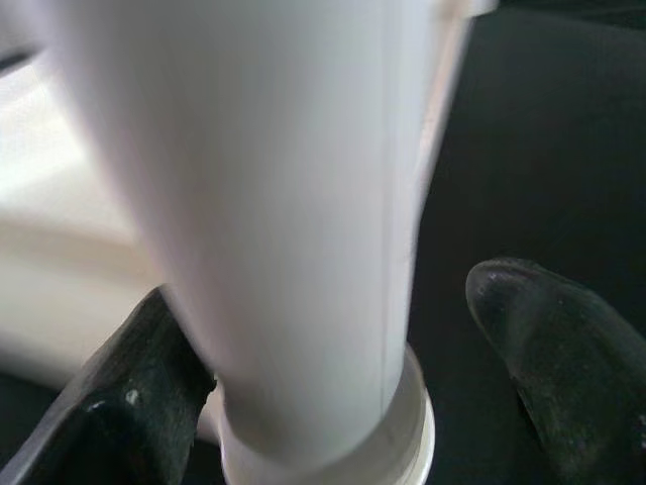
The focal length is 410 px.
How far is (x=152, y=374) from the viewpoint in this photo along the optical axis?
0.064 metres

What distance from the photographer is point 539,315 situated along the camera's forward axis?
2.92 inches

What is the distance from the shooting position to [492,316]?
8.9 cm

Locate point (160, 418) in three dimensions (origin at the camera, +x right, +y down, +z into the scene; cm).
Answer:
(-2.6, 2.9, 6.5)

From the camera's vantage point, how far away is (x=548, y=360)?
0.072m

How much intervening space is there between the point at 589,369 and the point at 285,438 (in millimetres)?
50

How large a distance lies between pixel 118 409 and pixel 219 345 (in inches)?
0.66

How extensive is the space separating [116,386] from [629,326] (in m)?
0.080

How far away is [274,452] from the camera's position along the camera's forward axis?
0.069m

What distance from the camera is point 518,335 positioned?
80mm

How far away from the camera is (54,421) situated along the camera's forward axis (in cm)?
5.6

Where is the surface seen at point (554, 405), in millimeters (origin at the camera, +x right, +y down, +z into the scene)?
(40, 29, 70)

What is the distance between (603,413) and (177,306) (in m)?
0.070

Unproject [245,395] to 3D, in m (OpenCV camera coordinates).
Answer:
(-0.013, 0.026, 0.068)

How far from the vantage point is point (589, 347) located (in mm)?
65

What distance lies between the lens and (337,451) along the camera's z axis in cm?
7.0

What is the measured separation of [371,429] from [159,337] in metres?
0.041
